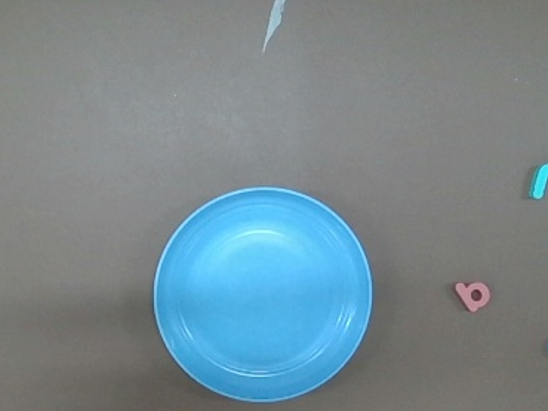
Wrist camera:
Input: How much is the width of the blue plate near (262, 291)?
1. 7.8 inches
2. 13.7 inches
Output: 1. 7.8 inches
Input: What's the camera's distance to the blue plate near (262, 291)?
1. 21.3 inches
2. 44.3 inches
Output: 1. 21.3 inches
